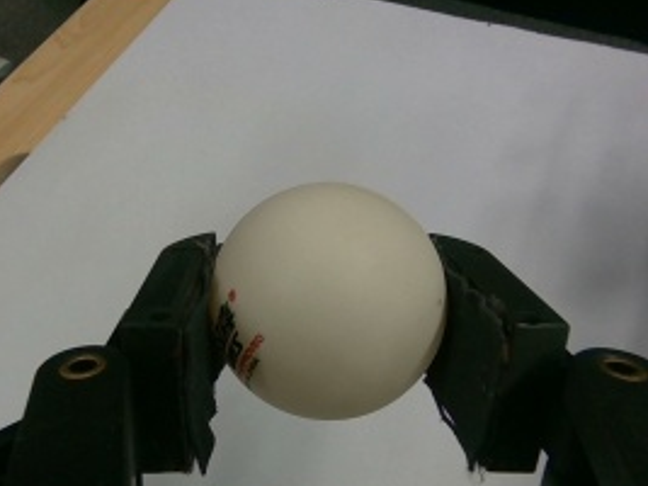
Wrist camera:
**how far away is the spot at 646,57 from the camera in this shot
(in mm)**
390mm

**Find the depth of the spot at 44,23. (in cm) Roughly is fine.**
145cm

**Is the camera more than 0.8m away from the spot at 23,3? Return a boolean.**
True

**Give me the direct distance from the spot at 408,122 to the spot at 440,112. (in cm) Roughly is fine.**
2cm

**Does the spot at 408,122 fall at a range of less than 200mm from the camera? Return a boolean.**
False

